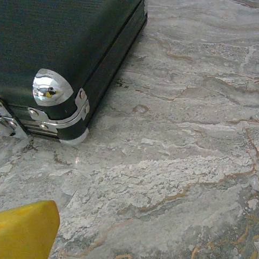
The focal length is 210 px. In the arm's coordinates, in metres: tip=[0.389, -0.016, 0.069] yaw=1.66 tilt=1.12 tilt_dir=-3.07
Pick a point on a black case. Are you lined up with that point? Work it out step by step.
Black case: at (52, 48)
Where the gripper would land if lowered straight down: (160, 236)
Gap right in the image ≈ -0.070 m
Gap up in the image ≈ 0.094 m
Image right, in the arm's axes = (cos(yaw), sin(yaw)) = (cos(1.66), sin(1.66)) = (-0.089, 0.996)
Image up, in the arm's axes = (-sin(yaw), cos(yaw)) = (-0.996, -0.089)
Move = gap right × image right + gap up × image up = -0.070 × (-0.089, 0.996) + 0.094 × (-0.996, -0.089) = (-0.087, -0.078) m
Target = tip + move = (0.389, -0.016) + (-0.087, -0.078) = (0.302, -0.094) m
Distance to move = √((-0.087)² + (-0.078)²) = 0.117 m
Lined up (within 0.02 m)? 0.117 ≥ 0.02, so no
